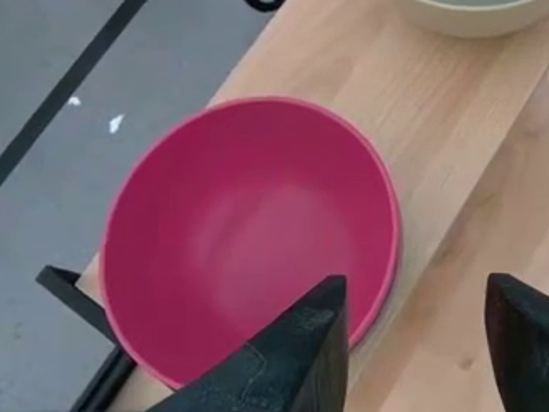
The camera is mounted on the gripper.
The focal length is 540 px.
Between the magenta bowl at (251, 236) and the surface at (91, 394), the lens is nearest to the magenta bowl at (251, 236).
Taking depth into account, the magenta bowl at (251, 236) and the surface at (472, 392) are 24.7 cm apart.
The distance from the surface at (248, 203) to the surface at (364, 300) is 9.6 cm.
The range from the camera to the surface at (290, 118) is 29.0 cm.
